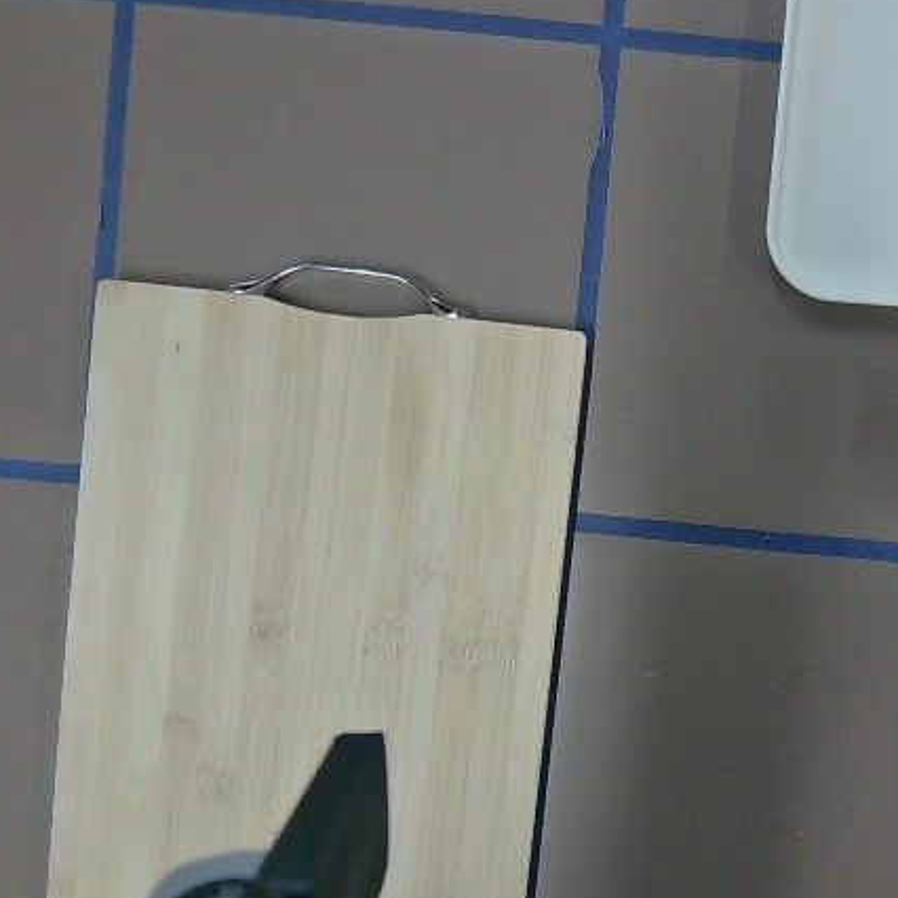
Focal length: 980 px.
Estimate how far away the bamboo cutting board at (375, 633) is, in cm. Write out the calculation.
Actual size ~ 23.7 cm
Endpoints: (71, 606), (552, 650)
Apparent size = sqrt((552 - 71)**2 + (650 - 606)**2) = 483 px
Distance = focal length * actual size / apparent size = 980 * 23.7 / 483 = 48.1 cm
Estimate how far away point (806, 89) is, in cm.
47.1
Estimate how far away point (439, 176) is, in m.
0.479
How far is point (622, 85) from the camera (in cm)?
47.6
